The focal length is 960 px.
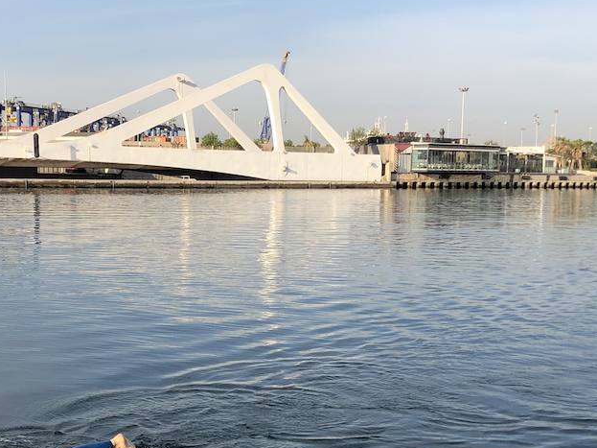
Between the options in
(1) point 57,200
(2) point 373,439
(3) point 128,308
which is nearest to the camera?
(2) point 373,439

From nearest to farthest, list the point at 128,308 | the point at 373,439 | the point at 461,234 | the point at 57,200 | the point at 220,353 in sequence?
1. the point at 373,439
2. the point at 220,353
3. the point at 128,308
4. the point at 461,234
5. the point at 57,200

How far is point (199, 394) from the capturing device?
42.9 feet

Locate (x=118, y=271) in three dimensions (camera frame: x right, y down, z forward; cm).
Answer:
(-545, 145, 2859)

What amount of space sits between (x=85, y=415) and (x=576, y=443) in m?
6.00

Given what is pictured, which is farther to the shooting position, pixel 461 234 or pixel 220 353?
pixel 461 234

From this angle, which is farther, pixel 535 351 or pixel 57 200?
pixel 57 200

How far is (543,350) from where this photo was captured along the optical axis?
17247 mm

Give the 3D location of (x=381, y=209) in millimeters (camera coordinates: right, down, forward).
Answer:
(6529, -1050, 77257)

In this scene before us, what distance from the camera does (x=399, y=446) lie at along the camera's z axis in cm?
1112

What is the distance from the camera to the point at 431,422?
12148mm

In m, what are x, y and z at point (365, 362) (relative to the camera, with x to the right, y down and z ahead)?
(1.10, 2.28, 15.77)

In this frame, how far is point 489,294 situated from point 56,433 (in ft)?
52.9

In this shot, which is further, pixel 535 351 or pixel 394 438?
pixel 535 351

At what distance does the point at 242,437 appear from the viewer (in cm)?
1124

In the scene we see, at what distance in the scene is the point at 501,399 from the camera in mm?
13355

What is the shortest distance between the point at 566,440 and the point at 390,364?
177 inches

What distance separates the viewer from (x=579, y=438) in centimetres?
1159

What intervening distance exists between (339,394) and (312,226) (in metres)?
40.3

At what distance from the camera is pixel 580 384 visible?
14409 mm

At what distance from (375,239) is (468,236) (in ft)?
19.5

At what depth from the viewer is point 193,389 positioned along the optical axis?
13.3 metres

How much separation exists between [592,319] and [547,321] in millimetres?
1103
